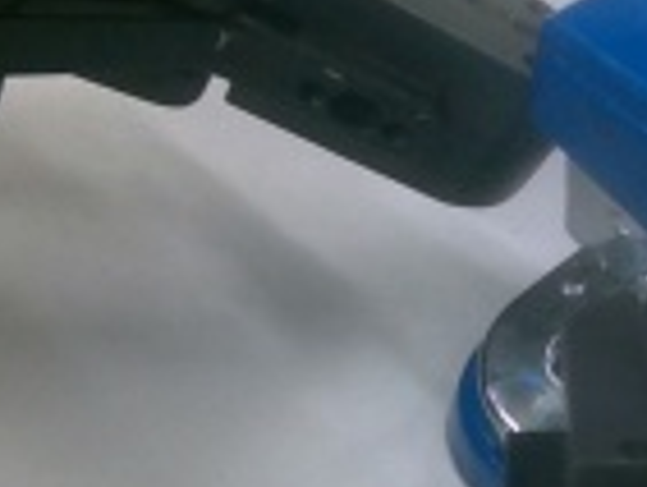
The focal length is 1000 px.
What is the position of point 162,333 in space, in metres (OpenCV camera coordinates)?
(-0.023, 0.013, 0.156)

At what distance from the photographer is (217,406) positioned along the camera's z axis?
0.144 m

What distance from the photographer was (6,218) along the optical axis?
180mm

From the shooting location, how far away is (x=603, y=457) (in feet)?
0.225

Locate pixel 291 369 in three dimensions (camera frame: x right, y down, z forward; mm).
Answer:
(-4, 18, 146)

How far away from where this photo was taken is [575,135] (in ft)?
0.314

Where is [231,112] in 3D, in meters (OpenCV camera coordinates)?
(-0.015, -0.023, 0.188)

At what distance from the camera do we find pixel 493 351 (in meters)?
0.108

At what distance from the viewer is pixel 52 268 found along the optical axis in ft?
0.558

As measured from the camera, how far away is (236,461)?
5.42 inches

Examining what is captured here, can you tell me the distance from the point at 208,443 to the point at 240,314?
0.073 ft

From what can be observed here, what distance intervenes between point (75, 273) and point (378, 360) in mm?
53

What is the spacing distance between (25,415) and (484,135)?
7.7cm

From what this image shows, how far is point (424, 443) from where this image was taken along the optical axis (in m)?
0.133

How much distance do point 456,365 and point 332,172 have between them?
46 millimetres

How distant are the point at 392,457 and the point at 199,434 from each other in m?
0.027

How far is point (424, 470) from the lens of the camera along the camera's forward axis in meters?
0.130
